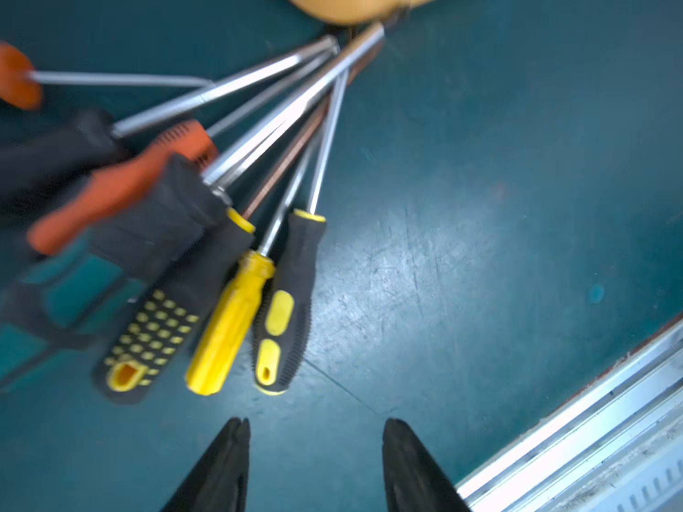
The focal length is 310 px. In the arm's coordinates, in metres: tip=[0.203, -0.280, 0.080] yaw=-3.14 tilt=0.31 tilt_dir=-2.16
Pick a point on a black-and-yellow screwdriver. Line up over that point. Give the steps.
Black-and-yellow screwdriver: at (283, 320)
Spot straight below the gripper: (299, 358)
Gap right in the picture ≈ -0.007 m
Gap up in the picture ≈ 0.019 m
Picture right, in the arm's axes = (cos(yaw), sin(yaw)) = (cos(-3.14), sin(-3.14)) = (-1.000, -0.002)
Picture up, in the arm's axes = (-sin(yaw), cos(yaw)) = (0.002, -1.000)
Move = gap right × picture right + gap up × picture up = -0.007 × (-1.000, -0.002) + 0.019 × (0.002, -1.000) = (0.007, -0.019) m
Goal = tip + move = (0.203, -0.280) + (0.007, -0.019) = (0.210, -0.299) m
Distance to move = √(0.007² + (-0.019)²) = 0.02025 m
Lined up already (within 0.02 m)? 0.02025 ≥ 0.02, so no
